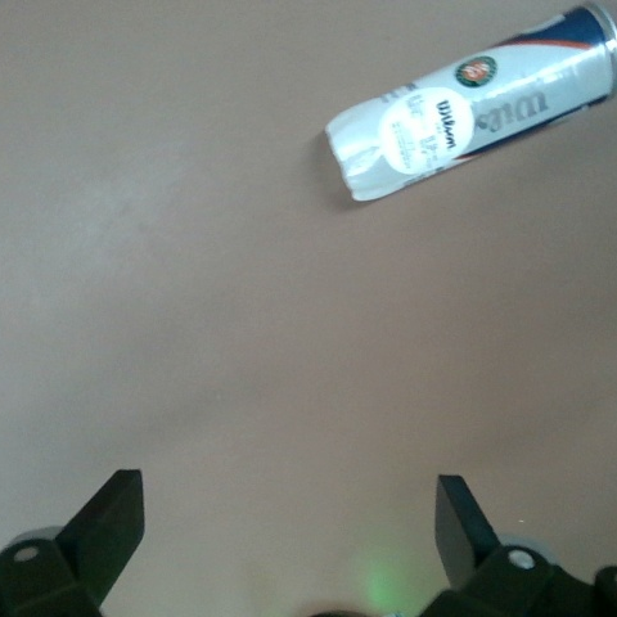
The Wilson ball can: how far in front of the fingers, along the direction the hand points? Measure in inches. Round it.
9
The Wilson ball can — left of the gripper or not?
no
in my own camera frame should I move up or down so I'm pointing straight at the Wilson ball can
up
